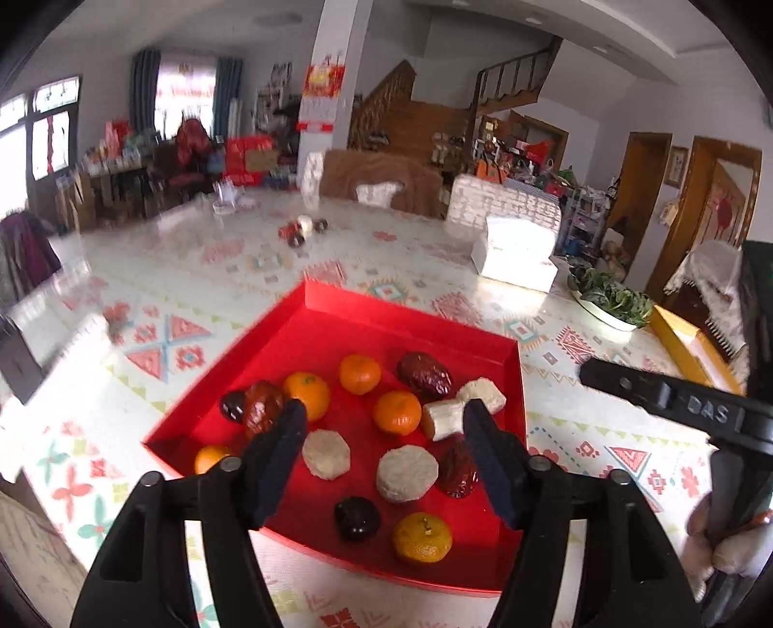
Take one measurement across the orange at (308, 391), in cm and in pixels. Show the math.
Actual span ≈ 3.6 cm
Edges: (292, 374), (326, 411)
Apparent span = √((326 − 292)² + (411 − 374)²) = 50 px
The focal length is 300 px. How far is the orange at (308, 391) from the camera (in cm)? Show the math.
Distance from the camera = focal length × actual span / apparent span = 300 × 3.6 / 50 = 21.6 cm
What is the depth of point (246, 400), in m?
0.172
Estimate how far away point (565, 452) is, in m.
0.214
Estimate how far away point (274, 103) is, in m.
4.575
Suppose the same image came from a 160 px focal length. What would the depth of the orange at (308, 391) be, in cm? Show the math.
Distance from the camera = focal length × actual span / apparent span = 160 × 3.6 / 50 = 11.5 cm
